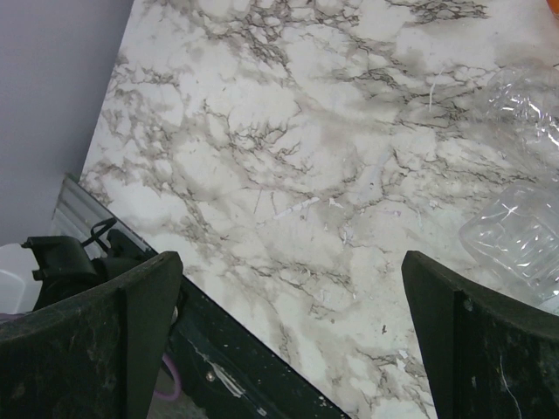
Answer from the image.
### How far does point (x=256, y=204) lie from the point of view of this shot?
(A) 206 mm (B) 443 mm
B

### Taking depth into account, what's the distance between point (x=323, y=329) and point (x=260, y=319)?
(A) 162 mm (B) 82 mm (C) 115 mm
B

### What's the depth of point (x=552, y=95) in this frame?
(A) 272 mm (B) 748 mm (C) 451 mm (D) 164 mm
A

